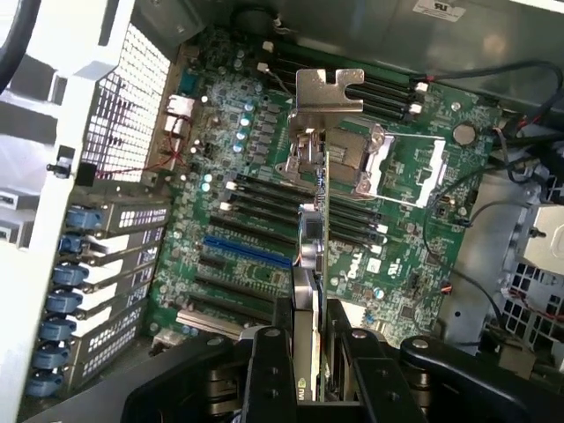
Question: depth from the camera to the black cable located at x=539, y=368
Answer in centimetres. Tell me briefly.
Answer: Close to 26.0 cm.

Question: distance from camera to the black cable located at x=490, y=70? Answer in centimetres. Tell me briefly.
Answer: Close to 27.8 cm.

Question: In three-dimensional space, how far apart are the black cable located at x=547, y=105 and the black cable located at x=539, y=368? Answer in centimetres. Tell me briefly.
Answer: 20.0 cm or so.

